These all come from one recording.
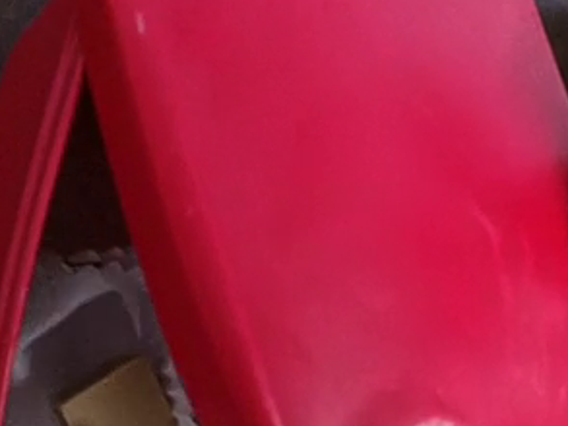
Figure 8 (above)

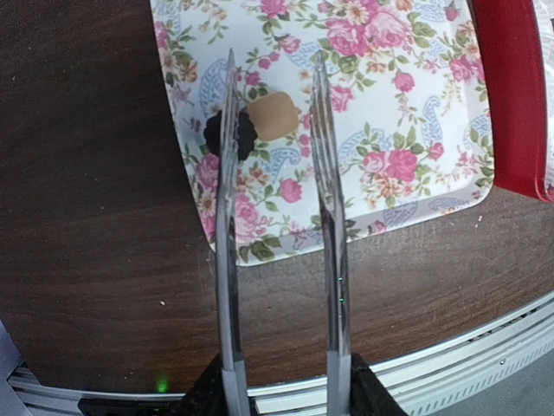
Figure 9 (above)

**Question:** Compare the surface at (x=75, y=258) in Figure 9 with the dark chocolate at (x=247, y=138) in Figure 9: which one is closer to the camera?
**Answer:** The dark chocolate at (x=247, y=138) in Figure 9.

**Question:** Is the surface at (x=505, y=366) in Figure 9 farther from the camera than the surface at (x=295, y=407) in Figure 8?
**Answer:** Yes.

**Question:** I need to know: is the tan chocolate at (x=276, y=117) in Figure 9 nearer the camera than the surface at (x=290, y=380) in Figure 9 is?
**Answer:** Yes.

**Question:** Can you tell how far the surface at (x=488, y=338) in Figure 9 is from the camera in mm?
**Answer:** 255 millimeters.

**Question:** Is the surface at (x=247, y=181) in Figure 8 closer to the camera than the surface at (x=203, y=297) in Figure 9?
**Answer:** Yes.

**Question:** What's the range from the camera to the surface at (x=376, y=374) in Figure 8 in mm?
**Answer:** 107 millimeters.

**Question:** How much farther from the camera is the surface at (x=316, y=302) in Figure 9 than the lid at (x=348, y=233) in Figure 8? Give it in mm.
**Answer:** 99 millimeters.

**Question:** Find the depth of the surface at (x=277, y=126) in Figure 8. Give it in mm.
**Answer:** 110 millimeters.

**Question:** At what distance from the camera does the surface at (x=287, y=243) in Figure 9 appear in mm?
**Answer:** 187 millimeters.

